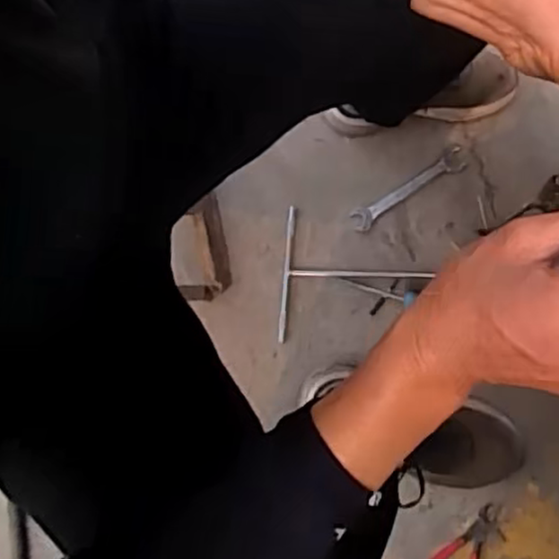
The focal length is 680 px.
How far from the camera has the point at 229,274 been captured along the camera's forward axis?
0.998 m

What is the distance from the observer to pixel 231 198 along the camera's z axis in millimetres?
1029

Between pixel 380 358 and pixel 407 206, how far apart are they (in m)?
0.652

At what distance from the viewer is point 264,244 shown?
100.2 centimetres

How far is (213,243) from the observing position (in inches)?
39.43

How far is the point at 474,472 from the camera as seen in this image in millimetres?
850

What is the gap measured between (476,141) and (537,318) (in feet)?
2.439

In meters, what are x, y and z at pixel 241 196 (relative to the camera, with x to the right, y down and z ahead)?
(-0.050, -0.126, 1.027)

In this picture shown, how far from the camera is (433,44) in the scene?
0.573m

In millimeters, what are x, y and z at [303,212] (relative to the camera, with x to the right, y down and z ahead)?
(39, -100, 999)

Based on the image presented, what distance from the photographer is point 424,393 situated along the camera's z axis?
0.346m

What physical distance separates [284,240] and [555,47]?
26.72 inches

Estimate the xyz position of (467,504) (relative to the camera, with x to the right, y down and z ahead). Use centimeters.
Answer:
(24.7, 28.8, 89.9)

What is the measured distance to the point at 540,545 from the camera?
0.869 m

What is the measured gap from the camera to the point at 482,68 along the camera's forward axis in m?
0.904

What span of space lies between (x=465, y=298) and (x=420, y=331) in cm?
3.0

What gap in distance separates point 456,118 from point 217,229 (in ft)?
1.247

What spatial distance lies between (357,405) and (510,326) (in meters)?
0.091
